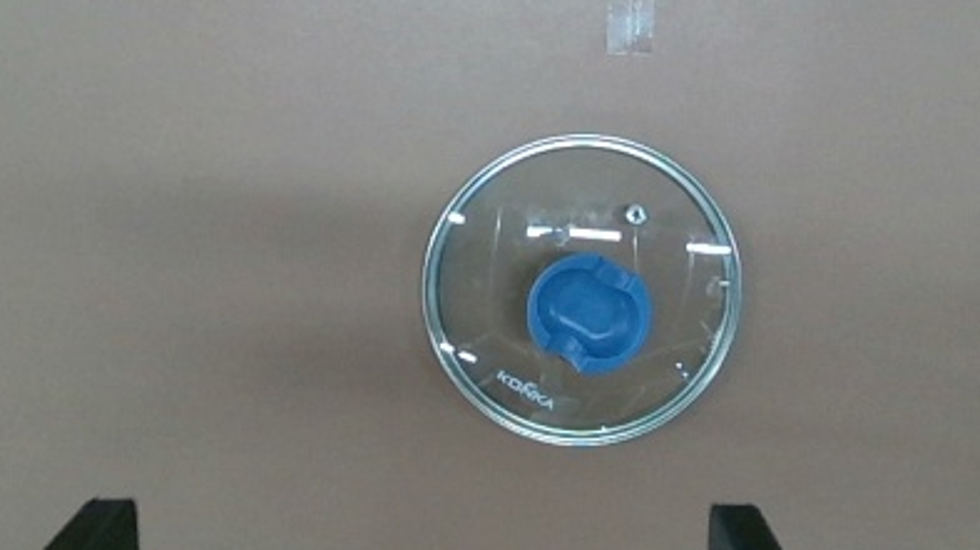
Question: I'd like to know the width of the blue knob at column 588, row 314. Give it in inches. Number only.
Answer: 2.3

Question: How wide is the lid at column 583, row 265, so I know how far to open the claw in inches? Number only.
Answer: 6.7

